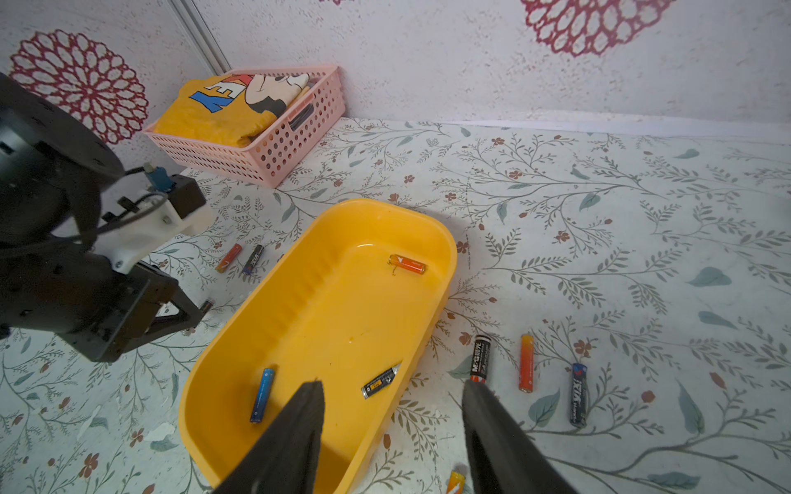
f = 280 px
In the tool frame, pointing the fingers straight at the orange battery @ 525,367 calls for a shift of 0.110 m right and 0.102 m down.
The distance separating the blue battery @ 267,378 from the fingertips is 0.226 m.
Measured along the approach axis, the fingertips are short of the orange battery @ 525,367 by 0.101 m.
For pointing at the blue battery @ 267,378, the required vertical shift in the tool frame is down.
